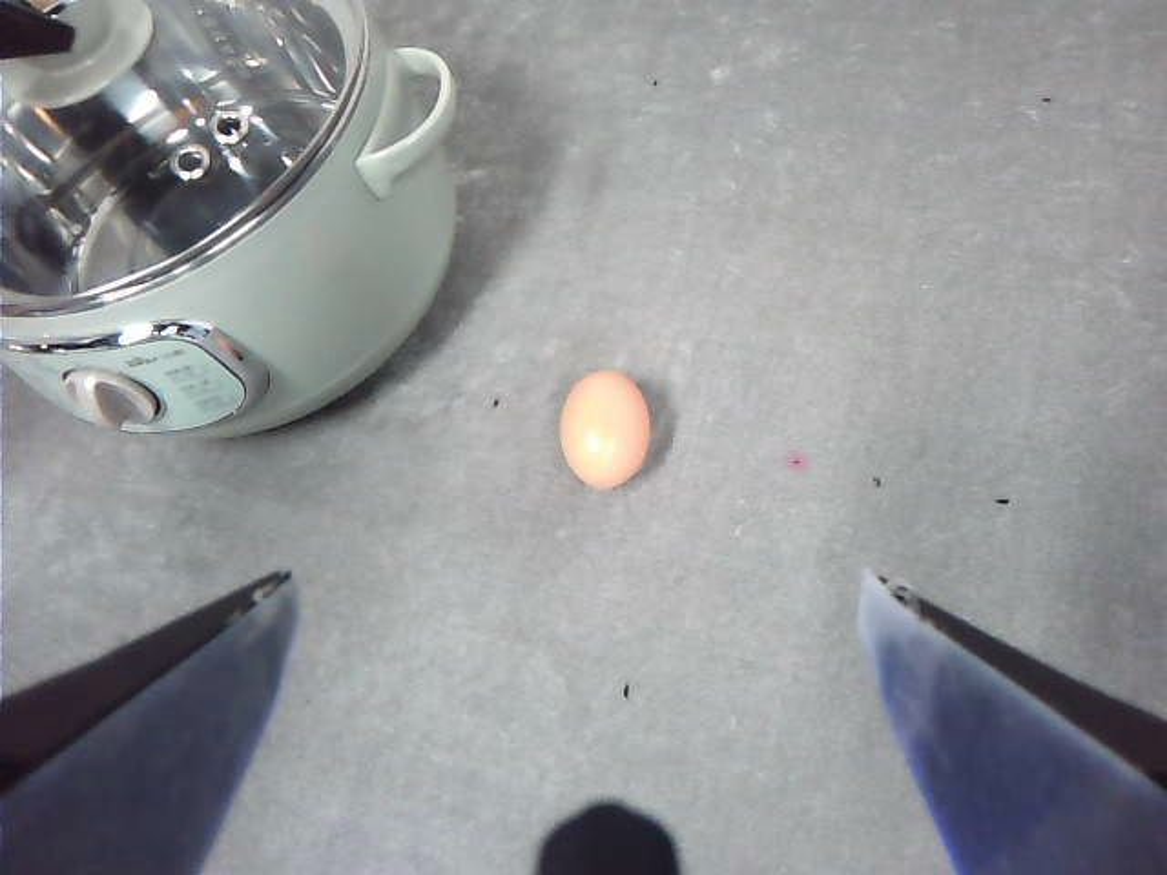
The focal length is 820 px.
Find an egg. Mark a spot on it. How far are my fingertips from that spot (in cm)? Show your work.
Where the fingertips would meet: at (597, 593), depth ≈ 13.4 cm
Egg: at (606, 423), depth ≈ 37.4 cm
Forward = object depth − fingertip depth = 37.4 − 13.4 = 24.0 cm
Right of the fingertips ≈ 0.4 cm
Down from the fingertips ≈ -3.1 cm
Distance = √(forward² + right² + down²) = √(24.0² + 0.4² + (-3.1)²) = 24.2 cm
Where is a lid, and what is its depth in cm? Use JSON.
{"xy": [155, 137], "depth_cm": 44.0}
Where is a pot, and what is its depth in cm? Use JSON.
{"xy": [228, 183], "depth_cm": 45.4}
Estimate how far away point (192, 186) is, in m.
0.454
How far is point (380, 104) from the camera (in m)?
0.367
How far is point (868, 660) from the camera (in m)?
0.343
